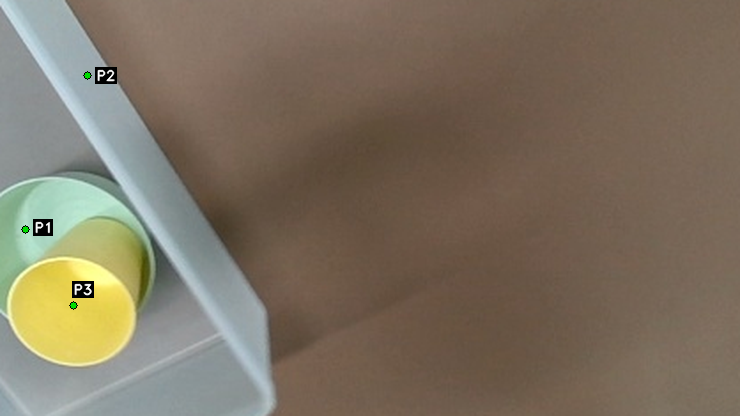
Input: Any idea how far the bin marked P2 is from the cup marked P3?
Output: About 0.150 metres apart.
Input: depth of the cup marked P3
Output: 0.444 metres or so.
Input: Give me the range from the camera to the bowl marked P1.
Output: Around 0.502 metres.
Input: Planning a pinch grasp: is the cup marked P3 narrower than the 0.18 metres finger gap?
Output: Yes
